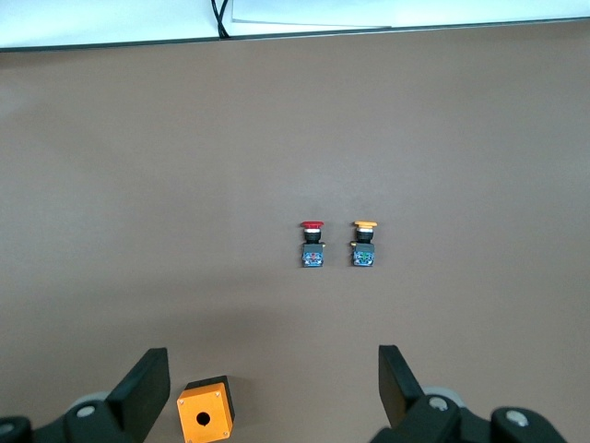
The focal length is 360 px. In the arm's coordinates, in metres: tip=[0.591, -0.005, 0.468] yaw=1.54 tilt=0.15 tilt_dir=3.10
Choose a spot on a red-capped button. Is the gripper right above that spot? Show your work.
Red-capped button: pixel (312, 244)
Spot straight below the gripper: (288, 264)
Offset right in the picture ≈ 0.042 m
Offset up in the picture ≈ 0.036 m
Picture right, in the arm's axes = (cos(yaw), sin(yaw)) = (cos(1.54), sin(1.54)) = (0.031, 1.000)
Picture up, in the arm's axes = (-sin(yaw), cos(yaw)) = (-1.000, 0.031)
Move = offset right * picture right + offset up * picture up = 0.042 * (0.031, 1.000) + 0.036 * (-1.000, 0.031) = (-0.035, 0.043) m
New position = tip + move = (0.591, -0.005) + (-0.035, 0.043) = (0.556, 0.038) m
Distance to move = sqrt((-0.035)^2 + 0.043^2) = 0.055 m
Lined up (within 0.02 m)? 0.055 >= 0.02, so no
